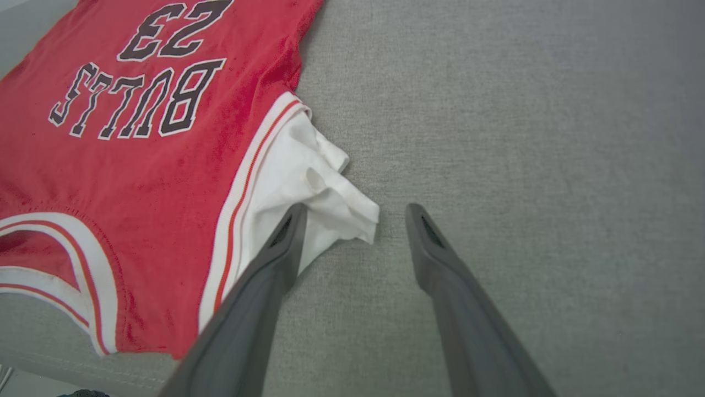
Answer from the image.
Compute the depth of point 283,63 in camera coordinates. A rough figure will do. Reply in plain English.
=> From where the picture was taken, point 283,63 is about 18 centimeters away.
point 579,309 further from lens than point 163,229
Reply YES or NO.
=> NO
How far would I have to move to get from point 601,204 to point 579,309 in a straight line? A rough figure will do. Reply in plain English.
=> The distance separating point 601,204 and point 579,309 is roughly 6 centimeters.
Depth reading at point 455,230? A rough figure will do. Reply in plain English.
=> Judging by eye, point 455,230 is 15 centimeters from the camera.
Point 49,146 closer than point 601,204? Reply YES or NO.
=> NO
